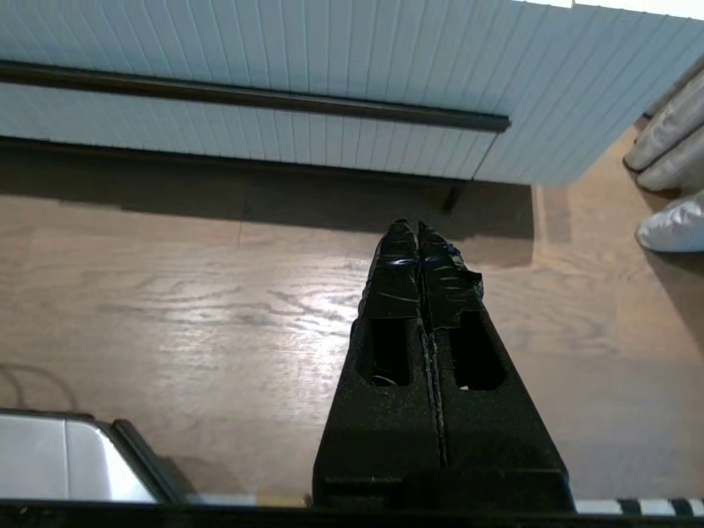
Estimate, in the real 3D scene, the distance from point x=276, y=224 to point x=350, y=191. 13.5 cm
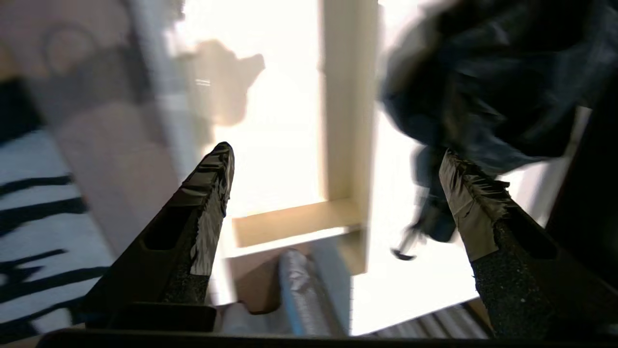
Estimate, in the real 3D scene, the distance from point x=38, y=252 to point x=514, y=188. 91.1 cm
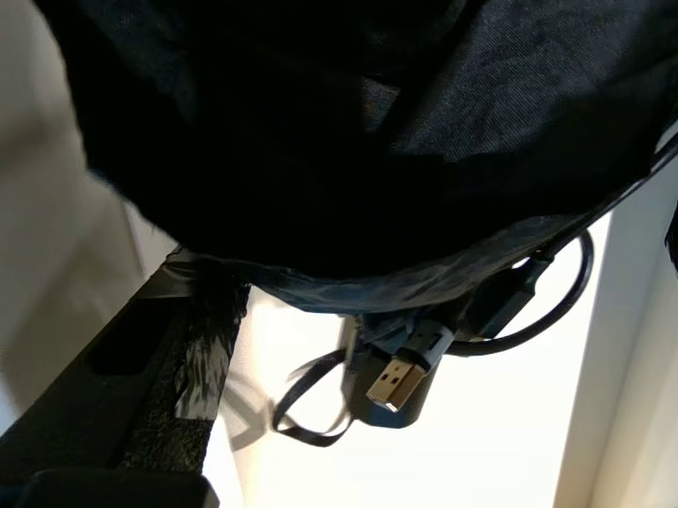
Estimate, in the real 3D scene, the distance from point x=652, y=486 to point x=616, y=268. 12.5 cm
